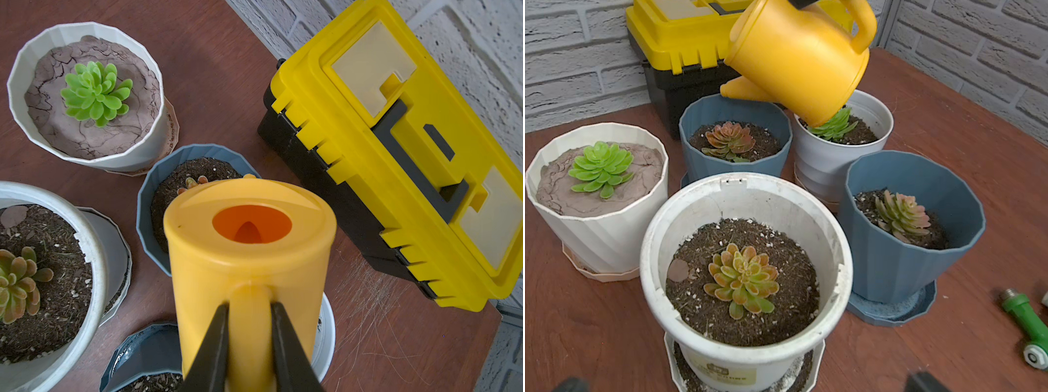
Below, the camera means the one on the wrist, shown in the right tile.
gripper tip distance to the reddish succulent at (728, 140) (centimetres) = 34
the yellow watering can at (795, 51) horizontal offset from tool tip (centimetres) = right by 4
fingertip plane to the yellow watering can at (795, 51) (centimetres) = 27
